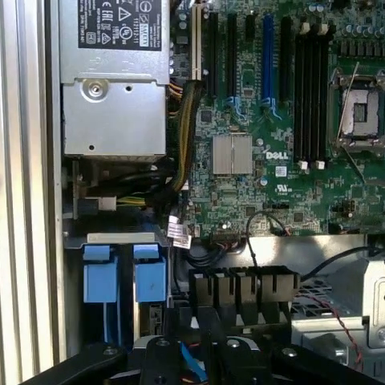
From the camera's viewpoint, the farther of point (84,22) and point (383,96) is point (383,96).
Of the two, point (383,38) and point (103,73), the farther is point (383,38).
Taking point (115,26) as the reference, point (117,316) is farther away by 0.059 meters.
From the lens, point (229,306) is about 0.283 meters away.
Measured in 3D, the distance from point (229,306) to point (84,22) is 0.245 meters.
